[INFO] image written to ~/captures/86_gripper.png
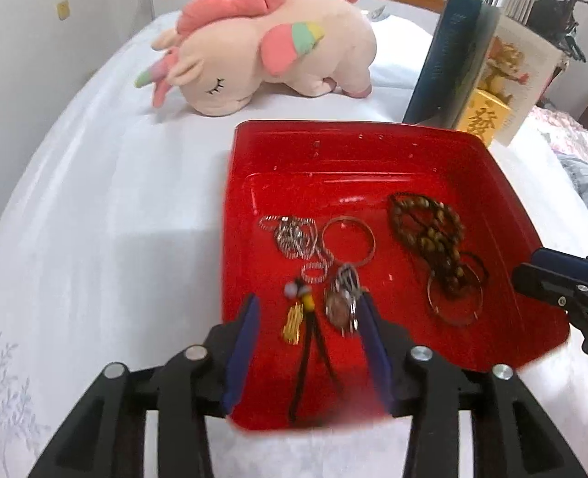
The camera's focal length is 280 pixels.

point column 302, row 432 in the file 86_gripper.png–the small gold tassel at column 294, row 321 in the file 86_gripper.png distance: 9.4 cm.
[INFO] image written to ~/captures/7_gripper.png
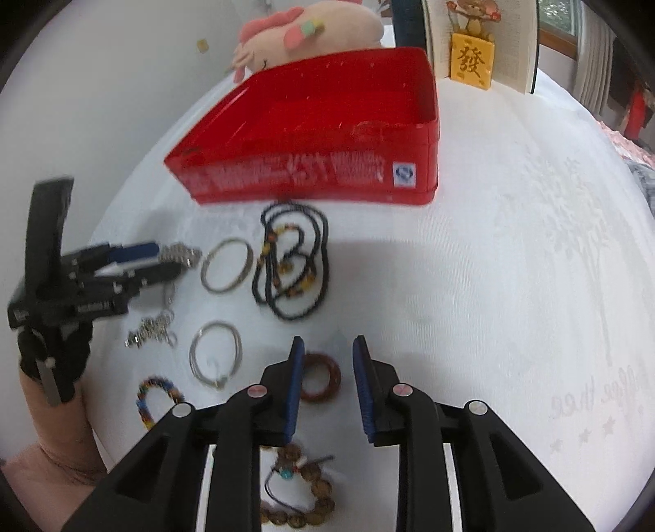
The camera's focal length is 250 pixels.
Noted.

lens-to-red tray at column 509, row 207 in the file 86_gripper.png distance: 20.4 cm.
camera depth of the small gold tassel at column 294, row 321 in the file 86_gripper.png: 20.0 cm.
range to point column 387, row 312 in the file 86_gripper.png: 21.0 cm.
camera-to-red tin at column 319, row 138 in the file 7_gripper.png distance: 13.9 cm.
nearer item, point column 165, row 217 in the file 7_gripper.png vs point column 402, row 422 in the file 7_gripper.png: Point column 402, row 422 in the file 7_gripper.png.
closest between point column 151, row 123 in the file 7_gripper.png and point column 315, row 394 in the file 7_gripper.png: Point column 315, row 394 in the file 7_gripper.png.
